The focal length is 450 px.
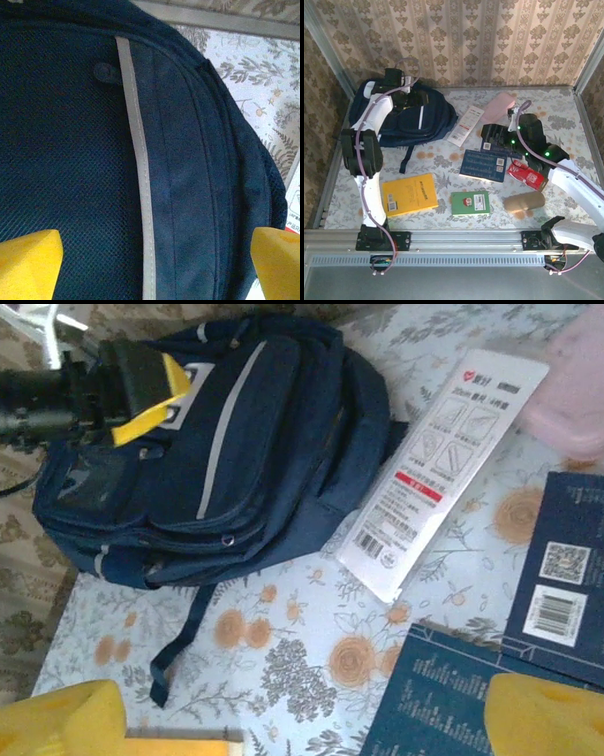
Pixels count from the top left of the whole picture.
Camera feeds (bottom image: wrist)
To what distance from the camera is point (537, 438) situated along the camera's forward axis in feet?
1.126

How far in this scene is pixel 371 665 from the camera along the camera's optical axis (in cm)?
35.2

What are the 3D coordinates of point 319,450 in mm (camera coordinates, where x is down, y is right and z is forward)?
(-70, 16, 395)

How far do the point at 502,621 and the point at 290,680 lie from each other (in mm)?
182

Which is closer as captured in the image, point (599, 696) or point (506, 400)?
point (599, 696)

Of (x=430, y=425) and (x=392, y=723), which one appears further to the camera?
(x=430, y=425)

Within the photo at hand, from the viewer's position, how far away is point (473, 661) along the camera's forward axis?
30.1cm

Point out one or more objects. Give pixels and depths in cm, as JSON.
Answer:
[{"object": "dark blue book", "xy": [446, 723], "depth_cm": 29.5}, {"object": "bag", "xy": [238, 469], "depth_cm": 42.8}]

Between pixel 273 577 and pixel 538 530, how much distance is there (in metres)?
0.242

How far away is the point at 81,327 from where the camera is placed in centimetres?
36.6

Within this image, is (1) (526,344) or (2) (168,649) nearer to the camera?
(1) (526,344)

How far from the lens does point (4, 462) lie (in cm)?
67.9

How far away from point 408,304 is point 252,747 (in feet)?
1.568

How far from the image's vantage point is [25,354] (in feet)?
2.317

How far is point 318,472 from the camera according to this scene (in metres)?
0.396

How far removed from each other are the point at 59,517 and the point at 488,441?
49.0cm

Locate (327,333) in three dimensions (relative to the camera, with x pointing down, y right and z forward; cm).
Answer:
(-21.1, 2.8, 48.0)

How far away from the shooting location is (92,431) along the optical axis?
356mm
